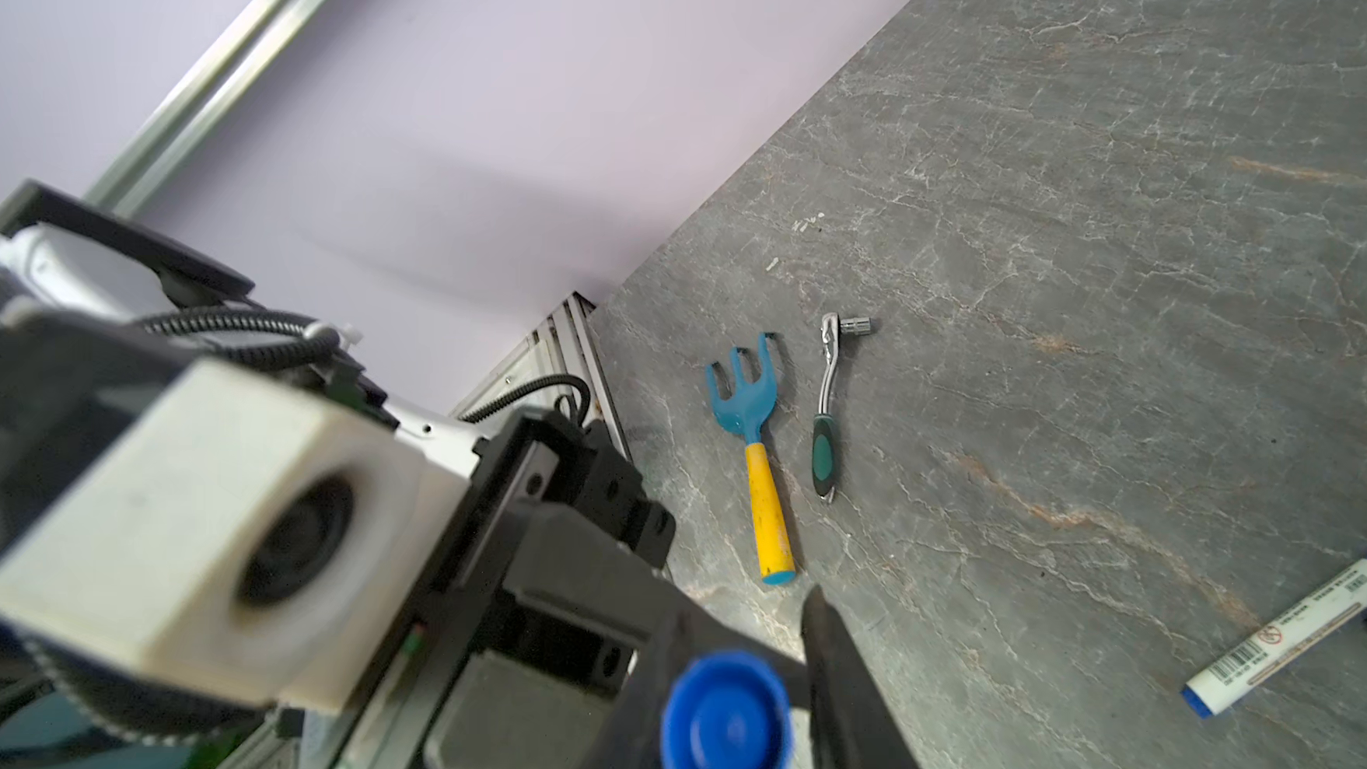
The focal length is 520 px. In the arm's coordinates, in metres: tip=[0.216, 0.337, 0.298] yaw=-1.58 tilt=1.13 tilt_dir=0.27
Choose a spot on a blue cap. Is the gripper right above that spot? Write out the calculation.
Blue cap: at (726, 718)
Where the gripper would land: (998, 684)
Gap right in the image ≈ 0.013 m, ignoring height (the point only appears left of the landing spot because of the viewpoint)
Gap up in the image ≈ -0.011 m
Image right, in the arm's axes = (cos(yaw), sin(yaw)) = (cos(-1.58), sin(-1.58)) = (-0.009, -1.000)
Image up, in the arm's axes = (-sin(yaw), cos(yaw)) = (1.000, -0.009)
Move = gap right · image right + gap up · image up = 0.013 · (-0.009, -1.000) + (-0.011) · (1.000, -0.009) = (-0.011, -0.013) m
New position = tip + move = (0.216, 0.337) + (-0.011, -0.013) = (0.205, 0.324) m
Length of the move = √((-0.011)² + (-0.013)²) = 0.017 m
Lined up (within 0.02 m)? 0.017 < 0.02, so yes
